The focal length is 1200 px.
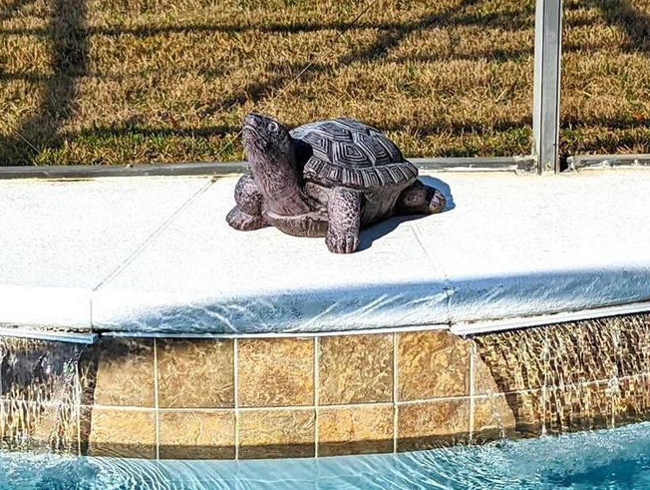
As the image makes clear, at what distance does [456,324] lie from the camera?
3821 mm

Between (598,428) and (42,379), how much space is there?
1878 mm

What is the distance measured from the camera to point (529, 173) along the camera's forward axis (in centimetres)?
568

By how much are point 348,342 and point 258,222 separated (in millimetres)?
967

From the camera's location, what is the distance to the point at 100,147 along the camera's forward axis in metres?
6.80

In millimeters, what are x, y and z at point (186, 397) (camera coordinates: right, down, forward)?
(-441, 487, 3794)

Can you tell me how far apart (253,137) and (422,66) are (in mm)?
4396

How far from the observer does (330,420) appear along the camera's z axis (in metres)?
3.83

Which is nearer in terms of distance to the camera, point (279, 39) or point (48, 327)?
point (48, 327)

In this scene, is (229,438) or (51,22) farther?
(51,22)

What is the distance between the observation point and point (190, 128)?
7292 millimetres

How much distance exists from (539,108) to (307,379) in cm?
241

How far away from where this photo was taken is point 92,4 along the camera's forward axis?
9.93 meters

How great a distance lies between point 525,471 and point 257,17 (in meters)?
6.28

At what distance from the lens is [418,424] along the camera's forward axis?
12.8ft

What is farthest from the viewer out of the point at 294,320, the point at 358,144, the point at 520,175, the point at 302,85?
the point at 302,85

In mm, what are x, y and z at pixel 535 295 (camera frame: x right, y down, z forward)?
(680, 165, 3891)

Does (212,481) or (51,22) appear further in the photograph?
(51,22)

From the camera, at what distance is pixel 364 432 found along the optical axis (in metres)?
3.87

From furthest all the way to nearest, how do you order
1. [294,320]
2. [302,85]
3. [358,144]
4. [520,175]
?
[302,85], [520,175], [358,144], [294,320]

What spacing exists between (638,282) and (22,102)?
17.0 feet

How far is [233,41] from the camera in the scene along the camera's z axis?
8.99 meters

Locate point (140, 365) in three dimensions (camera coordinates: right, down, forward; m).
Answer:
(-0.59, 0.38, 3.77)
